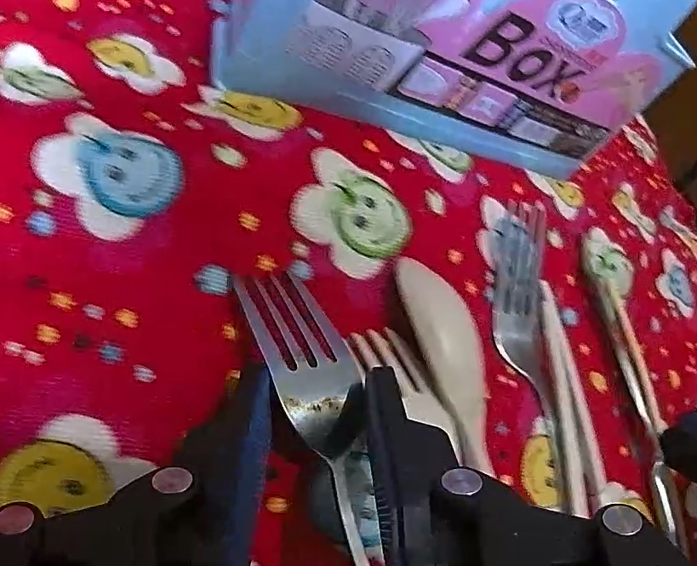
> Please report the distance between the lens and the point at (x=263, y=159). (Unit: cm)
The depth is 15.1 cm.
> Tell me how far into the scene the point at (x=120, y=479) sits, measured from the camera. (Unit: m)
It's about 0.102 m away.
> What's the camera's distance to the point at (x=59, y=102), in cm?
About 13.2 cm.
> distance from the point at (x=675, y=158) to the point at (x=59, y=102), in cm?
Estimated: 104.3 cm.
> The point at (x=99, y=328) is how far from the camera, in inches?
4.6 in from the camera.
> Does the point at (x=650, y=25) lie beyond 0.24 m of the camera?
no
